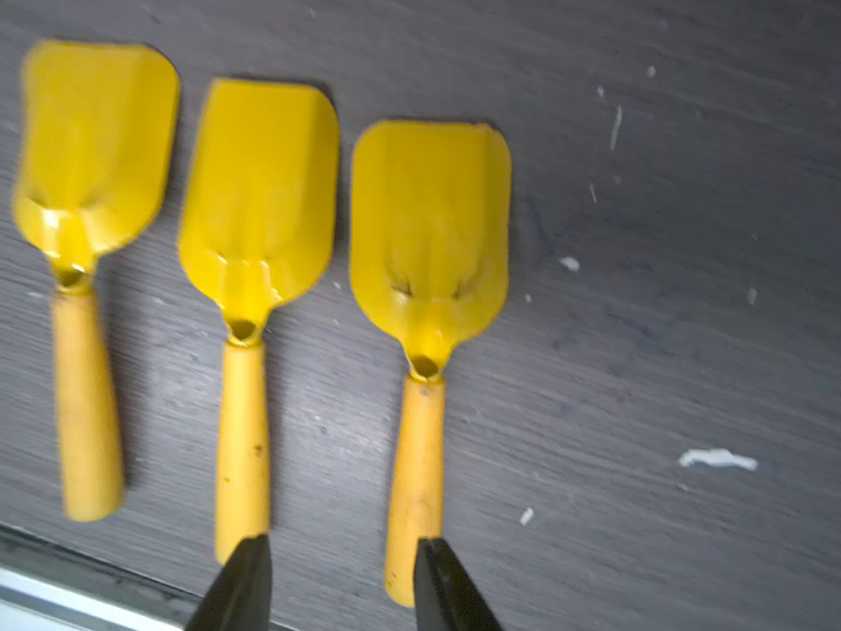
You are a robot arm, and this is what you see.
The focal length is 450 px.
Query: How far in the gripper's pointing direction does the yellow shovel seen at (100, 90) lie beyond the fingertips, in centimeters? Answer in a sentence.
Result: Counting only the direction the gripper points, the yellow shovel seen at (100, 90) is ahead of the jaw tips by 14 cm.
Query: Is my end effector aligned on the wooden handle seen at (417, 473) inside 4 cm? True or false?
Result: False
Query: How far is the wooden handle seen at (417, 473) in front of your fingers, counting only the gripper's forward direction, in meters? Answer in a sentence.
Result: To be level with the wooden handle seen at (417, 473), the gripper must still advance 0.07 m.
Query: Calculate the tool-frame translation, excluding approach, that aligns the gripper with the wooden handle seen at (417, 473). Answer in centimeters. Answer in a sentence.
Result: Aligning the claw with the wooden handle seen at (417, 473) in the gripper's frame takes 2 cm right and 5 cm down.
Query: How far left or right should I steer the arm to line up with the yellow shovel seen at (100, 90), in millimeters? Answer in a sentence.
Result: To line the gripper up with the yellow shovel seen at (100, 90), it needs to move 109 mm left.
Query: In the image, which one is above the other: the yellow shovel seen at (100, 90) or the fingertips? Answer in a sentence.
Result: The yellow shovel seen at (100, 90) appears above the fingertips in the image.
